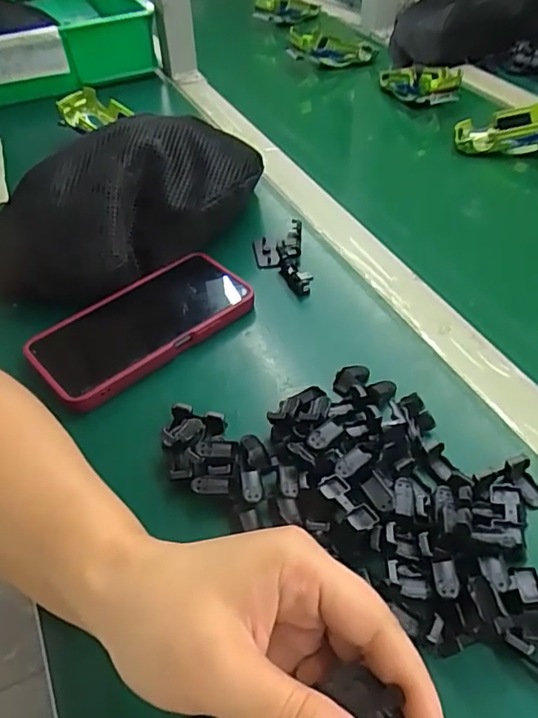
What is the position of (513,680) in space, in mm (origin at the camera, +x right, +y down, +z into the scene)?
(115, 151, 264)

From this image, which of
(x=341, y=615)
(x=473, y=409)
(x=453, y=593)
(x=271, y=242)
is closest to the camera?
(x=341, y=615)

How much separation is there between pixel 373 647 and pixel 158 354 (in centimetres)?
25.9

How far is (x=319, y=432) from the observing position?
1.085ft

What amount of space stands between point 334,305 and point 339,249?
6.9 cm

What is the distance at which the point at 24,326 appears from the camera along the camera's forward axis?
17.90 inches

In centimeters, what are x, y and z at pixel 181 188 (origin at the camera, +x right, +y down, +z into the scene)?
(-7.2, -14.1, 46.3)

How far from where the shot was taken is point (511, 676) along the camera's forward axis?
0.868 feet

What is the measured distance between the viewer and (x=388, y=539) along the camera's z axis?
0.953 ft

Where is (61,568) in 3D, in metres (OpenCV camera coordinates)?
(-0.085, 0.086, 0.228)

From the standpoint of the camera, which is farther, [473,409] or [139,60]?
[139,60]

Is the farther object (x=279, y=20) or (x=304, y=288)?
(x=279, y=20)

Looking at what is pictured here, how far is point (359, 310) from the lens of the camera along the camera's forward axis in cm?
44.8

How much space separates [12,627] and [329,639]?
994mm

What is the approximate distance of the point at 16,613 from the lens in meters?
1.02

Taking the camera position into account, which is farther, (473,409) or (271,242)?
(271,242)

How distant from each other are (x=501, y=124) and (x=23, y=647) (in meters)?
1.09

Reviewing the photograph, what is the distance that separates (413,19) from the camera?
778 mm

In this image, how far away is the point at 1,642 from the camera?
96.7cm

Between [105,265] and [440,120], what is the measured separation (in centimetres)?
49.9

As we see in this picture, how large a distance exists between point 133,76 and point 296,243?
1.436 feet

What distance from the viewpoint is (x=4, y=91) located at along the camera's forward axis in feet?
2.31

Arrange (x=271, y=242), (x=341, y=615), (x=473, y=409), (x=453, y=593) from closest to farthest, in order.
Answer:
(x=341, y=615) → (x=453, y=593) → (x=473, y=409) → (x=271, y=242)
